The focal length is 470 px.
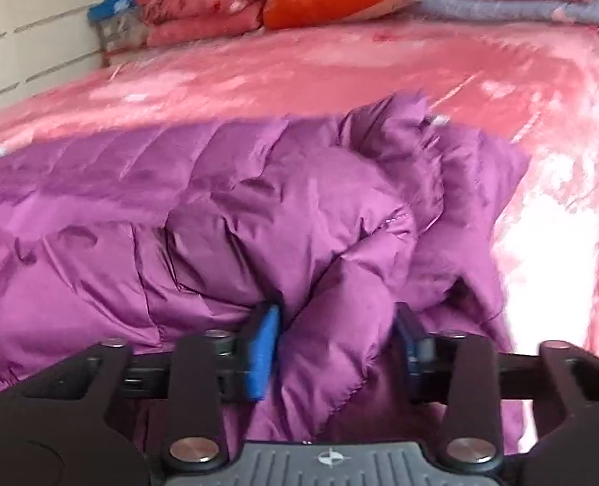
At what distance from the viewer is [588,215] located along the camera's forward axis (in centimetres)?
35.4

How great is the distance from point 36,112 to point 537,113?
1.116 m

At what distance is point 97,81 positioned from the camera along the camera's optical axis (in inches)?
50.51

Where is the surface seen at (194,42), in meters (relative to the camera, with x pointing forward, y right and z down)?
(1.618, -0.403, -0.736)

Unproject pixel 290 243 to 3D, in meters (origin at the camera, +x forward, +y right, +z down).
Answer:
(0.148, -0.003, 0.000)

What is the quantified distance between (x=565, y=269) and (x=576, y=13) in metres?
1.025

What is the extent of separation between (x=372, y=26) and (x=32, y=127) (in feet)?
2.918

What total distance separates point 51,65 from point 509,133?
8.459ft

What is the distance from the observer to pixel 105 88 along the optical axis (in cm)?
108.4

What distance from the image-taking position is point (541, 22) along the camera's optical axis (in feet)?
3.287

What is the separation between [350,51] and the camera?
0.923 meters

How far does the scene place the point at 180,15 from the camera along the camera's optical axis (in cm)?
158.2

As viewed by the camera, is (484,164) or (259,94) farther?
(259,94)

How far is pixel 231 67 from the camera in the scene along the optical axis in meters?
0.938

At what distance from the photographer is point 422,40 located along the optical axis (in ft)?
3.105

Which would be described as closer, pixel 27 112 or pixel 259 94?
pixel 259 94

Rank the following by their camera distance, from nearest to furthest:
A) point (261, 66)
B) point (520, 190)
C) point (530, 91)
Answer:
point (520, 190)
point (530, 91)
point (261, 66)

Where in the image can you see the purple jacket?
(108,229)
